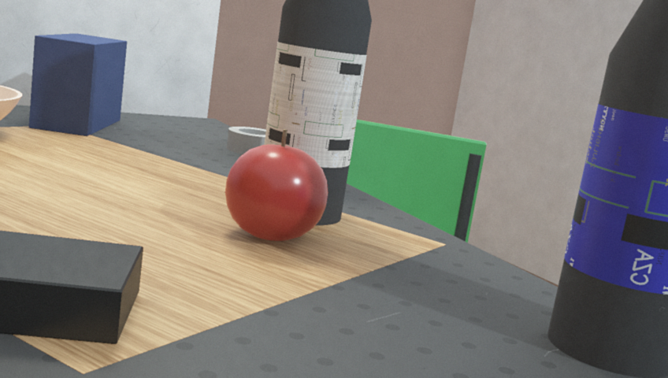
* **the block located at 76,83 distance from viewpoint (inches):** 27
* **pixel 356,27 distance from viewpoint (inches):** 19
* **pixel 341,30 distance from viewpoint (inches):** 19
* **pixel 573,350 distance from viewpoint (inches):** 14
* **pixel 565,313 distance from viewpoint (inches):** 14
